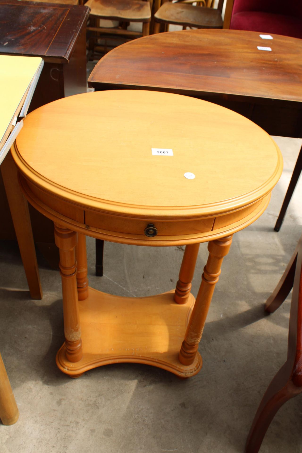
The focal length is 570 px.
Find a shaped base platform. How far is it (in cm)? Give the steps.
Position in the image: (132, 332)
Opposite edges: (63, 345), (185, 329)
Span in the image = √((185 − 63)² + (345 − 329)²) = 123 px
Real span ≈ 38.9 cm
Distance = focal length × real span / span in the image = 570 × 38.9 / 123 = 180.3 cm
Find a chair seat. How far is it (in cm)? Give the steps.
Position in the image: (190, 16)
Opposite edges: (156, 12), (221, 19)
Span in the image = √((221 − 156)² + (19 − 12)²) = 65 px
Real span ≈ 40.1 cm
Distance = focal length × real span / span in the image = 570 × 40.1 / 65 = 351.6 cm
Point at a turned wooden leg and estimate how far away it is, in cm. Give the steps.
Position in the image: (69, 291)
Opposite edges: (64, 228), (74, 361)
Span in the image = √((74 − 64)² + (361 − 228)²) = 133 px
Real span ≈ 35.1 cm
Distance = focal length × real span / span in the image = 570 × 35.1 / 133 = 150.4 cm
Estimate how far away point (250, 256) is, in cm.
225.8
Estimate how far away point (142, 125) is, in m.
1.46
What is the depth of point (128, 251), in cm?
224.0
